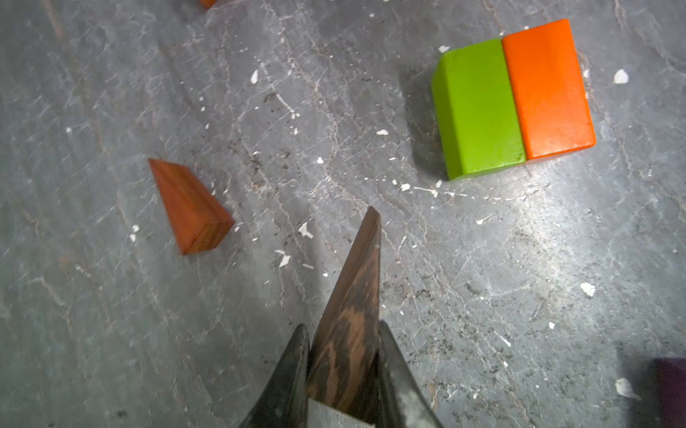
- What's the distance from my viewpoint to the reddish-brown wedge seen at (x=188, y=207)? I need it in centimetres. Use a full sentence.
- The reddish-brown wedge seen at (x=188, y=207) appears at a camera distance of 14.7 centimeters.
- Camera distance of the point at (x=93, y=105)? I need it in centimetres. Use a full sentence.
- The camera is separated from the point at (x=93, y=105) by 19.9 centimeters.
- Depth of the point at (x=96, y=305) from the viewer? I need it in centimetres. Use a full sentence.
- The distance from the camera to the point at (x=96, y=305) comes out to 19.1 centimeters.
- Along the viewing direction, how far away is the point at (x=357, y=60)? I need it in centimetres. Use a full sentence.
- From the viewpoint of this photo, the point at (x=357, y=60) is 16.1 centimeters away.
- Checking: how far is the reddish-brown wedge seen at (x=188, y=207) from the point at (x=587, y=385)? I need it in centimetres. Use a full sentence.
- Going straight from the reddish-brown wedge seen at (x=188, y=207) to the point at (x=587, y=385) covers 24.8 centimeters.
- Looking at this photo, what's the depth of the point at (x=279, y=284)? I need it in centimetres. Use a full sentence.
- The point at (x=279, y=284) has a depth from the camera of 16.5 centimeters.
